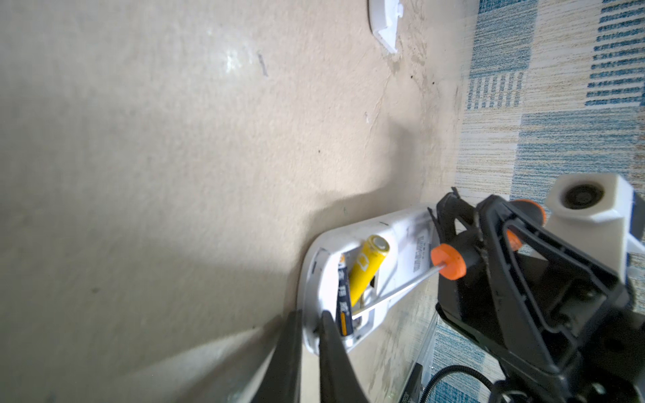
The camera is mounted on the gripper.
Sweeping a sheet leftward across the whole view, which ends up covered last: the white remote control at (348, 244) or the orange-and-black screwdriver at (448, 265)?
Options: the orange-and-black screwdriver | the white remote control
the white remote control
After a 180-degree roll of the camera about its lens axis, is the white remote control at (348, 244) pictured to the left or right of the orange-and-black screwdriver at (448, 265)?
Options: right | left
right
